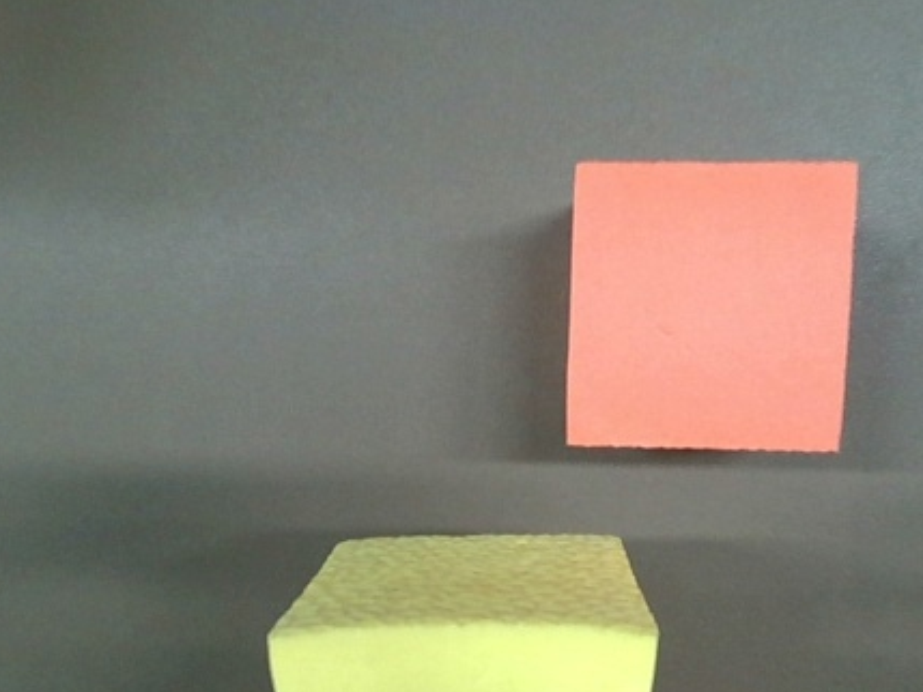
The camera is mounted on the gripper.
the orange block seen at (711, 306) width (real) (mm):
61
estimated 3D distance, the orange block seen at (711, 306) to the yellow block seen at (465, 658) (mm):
97
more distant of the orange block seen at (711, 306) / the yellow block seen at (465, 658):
orange block
